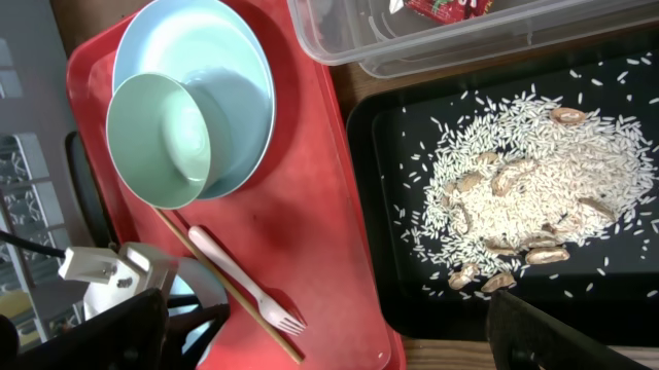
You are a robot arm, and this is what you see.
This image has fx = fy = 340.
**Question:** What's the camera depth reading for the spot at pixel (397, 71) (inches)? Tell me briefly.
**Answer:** About 9.9 in from the camera.

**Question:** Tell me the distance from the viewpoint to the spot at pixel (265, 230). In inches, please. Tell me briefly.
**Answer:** 13.0 in or so.

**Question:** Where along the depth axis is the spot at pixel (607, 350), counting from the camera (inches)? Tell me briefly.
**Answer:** 2.4 in from the camera.

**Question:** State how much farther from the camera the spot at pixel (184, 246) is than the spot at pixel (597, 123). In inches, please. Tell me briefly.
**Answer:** I'd say 6.1 in.

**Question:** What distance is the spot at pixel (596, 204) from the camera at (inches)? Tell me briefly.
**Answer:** Its depth is about 8.8 in.

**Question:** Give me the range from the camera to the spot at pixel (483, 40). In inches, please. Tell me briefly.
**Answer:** Close to 8.9 in.

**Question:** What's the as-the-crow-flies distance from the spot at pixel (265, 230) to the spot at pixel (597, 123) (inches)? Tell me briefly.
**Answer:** About 10.9 in, straight-line.

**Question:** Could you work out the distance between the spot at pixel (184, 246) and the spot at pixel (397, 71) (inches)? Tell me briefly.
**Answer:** Around 11.4 in, point to point.

